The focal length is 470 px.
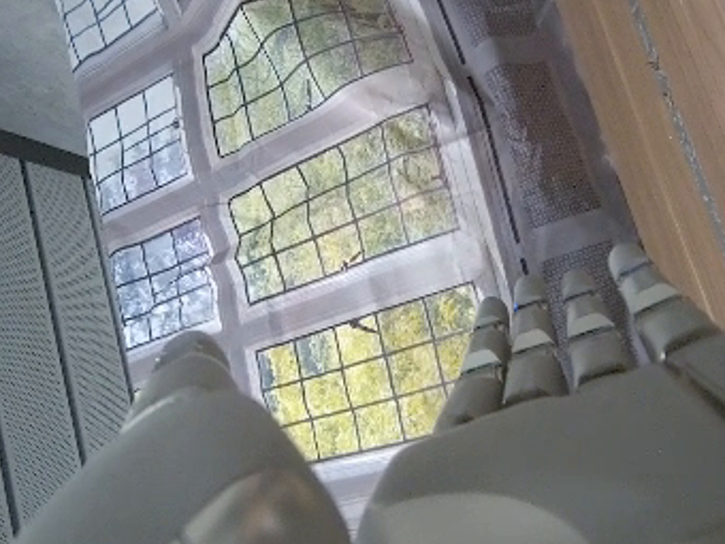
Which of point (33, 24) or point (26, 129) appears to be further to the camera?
point (26, 129)

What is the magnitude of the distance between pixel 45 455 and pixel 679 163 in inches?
65.06

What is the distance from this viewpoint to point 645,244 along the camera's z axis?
541mm

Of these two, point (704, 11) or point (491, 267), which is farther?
point (491, 267)

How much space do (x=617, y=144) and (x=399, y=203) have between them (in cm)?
28.0

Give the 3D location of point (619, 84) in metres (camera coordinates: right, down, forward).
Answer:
(0.265, -0.178, 0.453)

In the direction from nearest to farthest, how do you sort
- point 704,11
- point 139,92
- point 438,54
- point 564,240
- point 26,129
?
point 704,11 < point 564,240 < point 438,54 < point 139,92 < point 26,129

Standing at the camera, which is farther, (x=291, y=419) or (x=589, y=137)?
(x=291, y=419)

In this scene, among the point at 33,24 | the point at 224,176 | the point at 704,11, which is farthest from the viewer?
the point at 33,24

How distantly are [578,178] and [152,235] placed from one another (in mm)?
688

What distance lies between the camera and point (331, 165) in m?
0.692

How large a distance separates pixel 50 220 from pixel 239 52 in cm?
124.4

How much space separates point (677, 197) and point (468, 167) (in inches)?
10.65

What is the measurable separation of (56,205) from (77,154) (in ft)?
0.787

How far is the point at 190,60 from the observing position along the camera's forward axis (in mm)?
847

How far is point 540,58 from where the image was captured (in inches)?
24.60

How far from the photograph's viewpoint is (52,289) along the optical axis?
164.6 cm

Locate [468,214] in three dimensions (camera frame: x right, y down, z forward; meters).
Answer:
(0.140, -0.069, 0.602)

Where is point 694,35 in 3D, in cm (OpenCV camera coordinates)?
(20.4, -13.5, 26.5)

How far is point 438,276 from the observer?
0.614 meters

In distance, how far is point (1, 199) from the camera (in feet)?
5.315

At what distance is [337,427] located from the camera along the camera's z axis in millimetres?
668

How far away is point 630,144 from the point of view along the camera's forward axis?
47.9cm
